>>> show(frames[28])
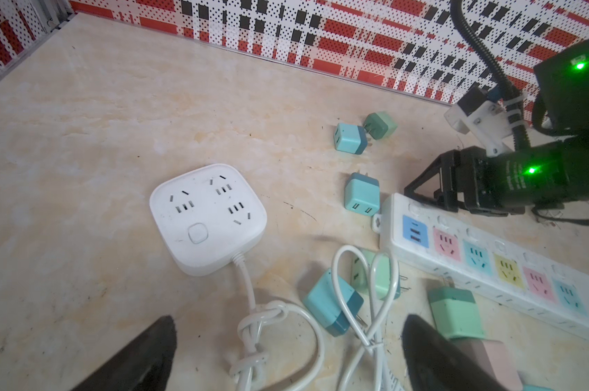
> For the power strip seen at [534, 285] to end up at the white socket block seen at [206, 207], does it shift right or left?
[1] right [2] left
2
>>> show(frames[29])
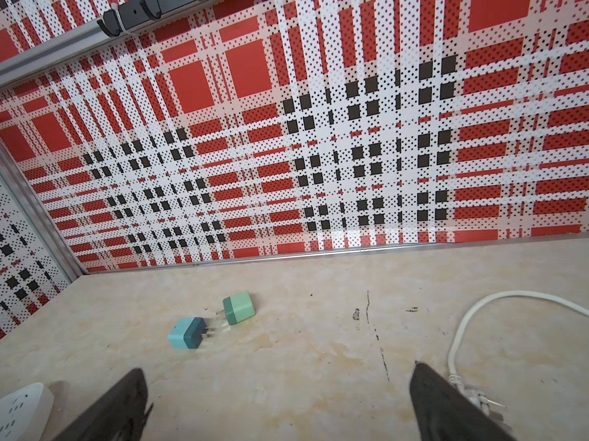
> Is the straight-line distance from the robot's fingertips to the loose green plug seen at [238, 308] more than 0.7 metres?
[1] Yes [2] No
2
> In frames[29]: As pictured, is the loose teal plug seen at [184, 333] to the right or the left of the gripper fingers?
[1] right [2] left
2
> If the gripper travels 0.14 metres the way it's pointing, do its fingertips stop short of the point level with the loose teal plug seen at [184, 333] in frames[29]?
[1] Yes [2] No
1
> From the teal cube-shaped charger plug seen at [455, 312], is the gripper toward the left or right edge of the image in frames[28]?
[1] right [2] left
2
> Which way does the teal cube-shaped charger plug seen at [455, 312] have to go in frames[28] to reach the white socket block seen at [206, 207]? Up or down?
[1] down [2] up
2
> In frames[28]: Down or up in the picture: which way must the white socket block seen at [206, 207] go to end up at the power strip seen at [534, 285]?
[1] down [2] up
1
